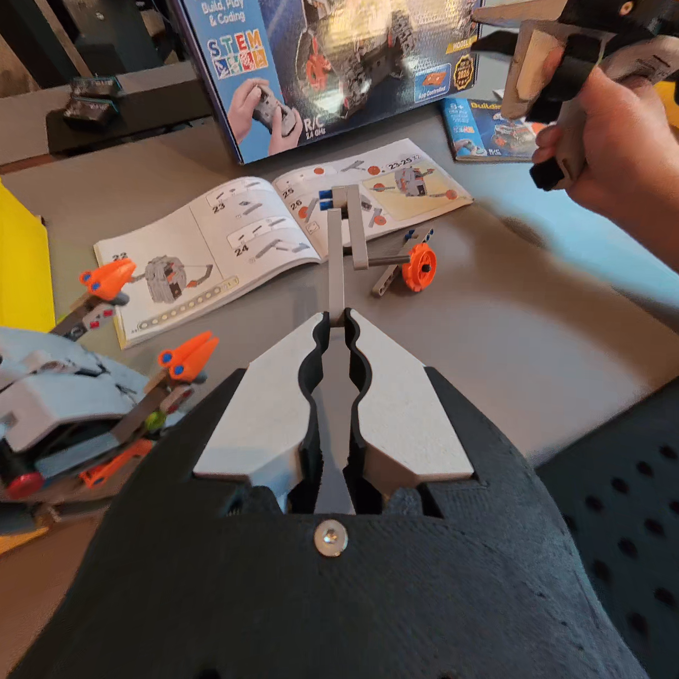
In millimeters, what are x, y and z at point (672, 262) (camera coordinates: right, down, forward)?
(263, -61, 226)

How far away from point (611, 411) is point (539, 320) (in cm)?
8.3

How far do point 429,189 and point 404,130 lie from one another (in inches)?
4.49

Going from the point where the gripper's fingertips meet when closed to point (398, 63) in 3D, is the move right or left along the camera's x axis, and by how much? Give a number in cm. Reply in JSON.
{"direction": "right", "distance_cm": 6.5}

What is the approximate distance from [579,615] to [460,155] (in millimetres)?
401

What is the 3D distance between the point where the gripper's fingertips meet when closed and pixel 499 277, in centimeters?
19.1

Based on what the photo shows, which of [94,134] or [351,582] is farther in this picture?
[94,134]

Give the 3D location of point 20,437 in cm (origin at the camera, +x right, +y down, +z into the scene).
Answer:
(-10.6, 3.3, 9.5)

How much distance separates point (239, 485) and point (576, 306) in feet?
1.000

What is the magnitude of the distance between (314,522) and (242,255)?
0.243 m

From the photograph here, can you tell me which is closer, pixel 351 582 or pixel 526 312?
pixel 351 582

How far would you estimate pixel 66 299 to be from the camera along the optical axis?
0.250m

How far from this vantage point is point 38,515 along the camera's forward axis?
12.5 cm

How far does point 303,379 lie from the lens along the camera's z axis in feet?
0.305

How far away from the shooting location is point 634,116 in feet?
0.671

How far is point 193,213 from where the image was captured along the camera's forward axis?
0.281 metres

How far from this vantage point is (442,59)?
1.071 feet

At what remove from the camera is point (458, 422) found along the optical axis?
0.076 metres

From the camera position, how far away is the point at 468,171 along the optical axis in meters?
0.330

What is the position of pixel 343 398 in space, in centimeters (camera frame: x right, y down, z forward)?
(0.3, 4.5, 21.5)

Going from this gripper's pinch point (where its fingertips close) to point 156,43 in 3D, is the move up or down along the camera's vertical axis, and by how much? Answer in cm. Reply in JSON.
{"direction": "up", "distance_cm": 165.1}

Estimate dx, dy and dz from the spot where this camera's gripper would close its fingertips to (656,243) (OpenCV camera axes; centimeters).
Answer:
(25.3, -6.2, 7.4)

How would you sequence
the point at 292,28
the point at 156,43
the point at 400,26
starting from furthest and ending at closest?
the point at 156,43
the point at 400,26
the point at 292,28

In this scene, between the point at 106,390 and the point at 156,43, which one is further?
the point at 156,43

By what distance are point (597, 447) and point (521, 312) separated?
0.371ft

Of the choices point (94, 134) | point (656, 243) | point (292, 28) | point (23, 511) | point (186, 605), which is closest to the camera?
point (186, 605)

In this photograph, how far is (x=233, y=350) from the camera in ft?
0.758
